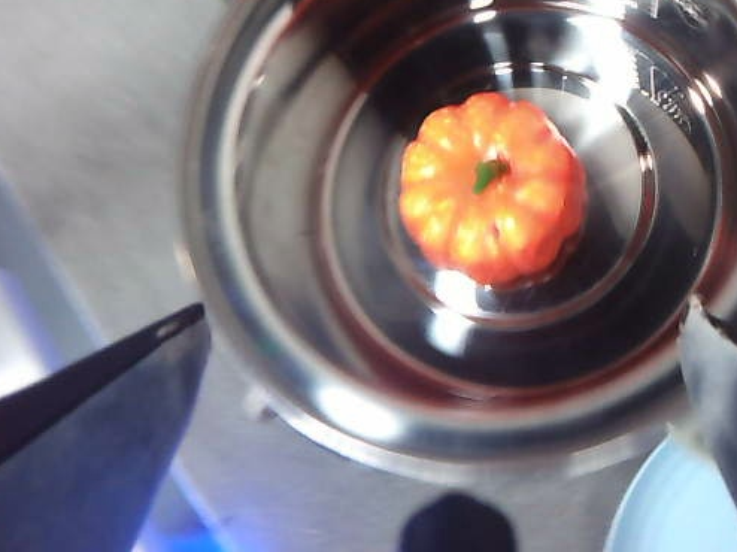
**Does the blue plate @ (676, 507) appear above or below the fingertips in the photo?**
Below

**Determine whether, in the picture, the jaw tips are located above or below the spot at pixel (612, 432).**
Above

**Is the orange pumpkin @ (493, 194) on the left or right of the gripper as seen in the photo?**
Right

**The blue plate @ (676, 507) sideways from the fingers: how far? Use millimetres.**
Right: 104 mm

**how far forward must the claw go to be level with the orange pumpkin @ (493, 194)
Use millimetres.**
About 126 mm

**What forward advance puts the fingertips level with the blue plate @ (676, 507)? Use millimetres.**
About 118 mm

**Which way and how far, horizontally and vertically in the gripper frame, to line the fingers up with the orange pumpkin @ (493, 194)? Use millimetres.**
Right: 18 mm, down: 22 mm

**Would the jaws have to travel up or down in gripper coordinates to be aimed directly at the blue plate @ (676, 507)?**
Down

